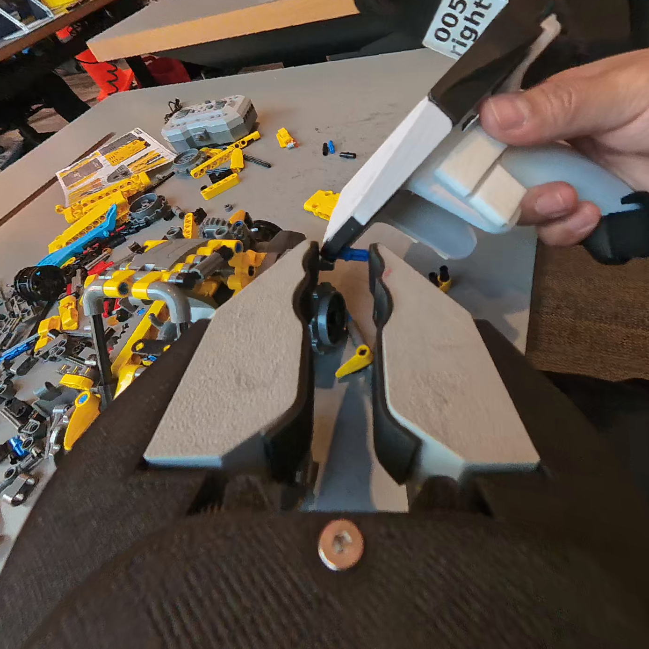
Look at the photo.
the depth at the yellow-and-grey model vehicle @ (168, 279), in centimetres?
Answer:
About 15.9 centimetres.
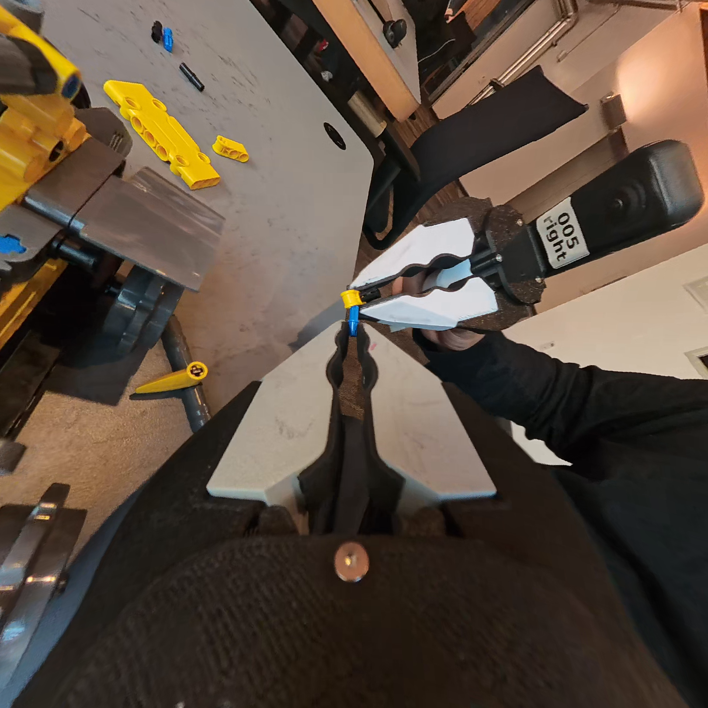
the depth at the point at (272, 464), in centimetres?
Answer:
About 7.0 centimetres.
